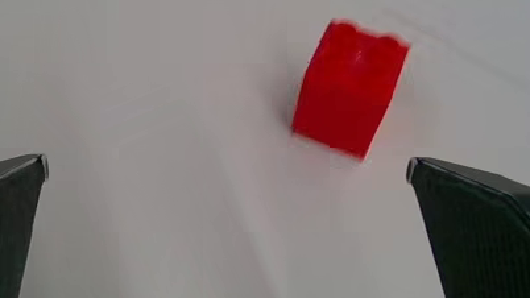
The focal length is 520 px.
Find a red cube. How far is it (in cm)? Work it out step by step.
Pixel: (351, 89)
Endpoints: (323, 143), (371, 32)
Apparent size = sqrt((371 - 323)^2 + (143 - 32)^2) = 121 px
Physical size: about 4.6 cm
Distance from the camera = focal length * physical size / apparent size = 520 * 4.6 / 121 = 19.8 cm
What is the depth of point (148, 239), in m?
0.184
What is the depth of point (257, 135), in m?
0.217
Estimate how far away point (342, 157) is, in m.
0.209
